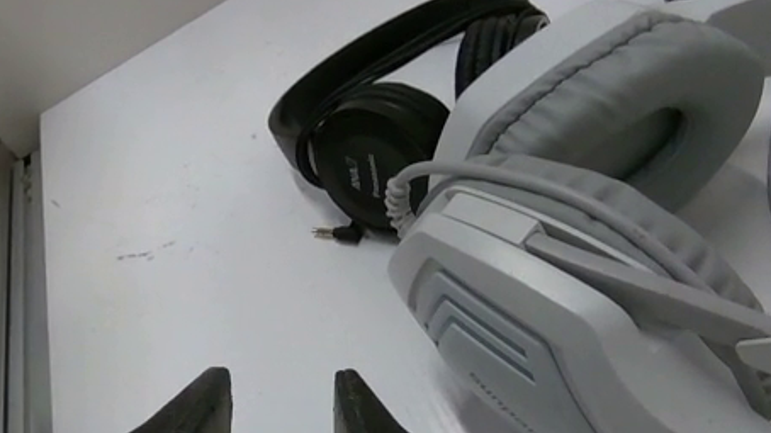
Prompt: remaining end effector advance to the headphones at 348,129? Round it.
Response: Roughly 16 centimeters.

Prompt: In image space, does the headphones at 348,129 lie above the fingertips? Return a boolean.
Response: True.

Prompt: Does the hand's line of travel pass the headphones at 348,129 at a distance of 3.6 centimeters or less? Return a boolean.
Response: False

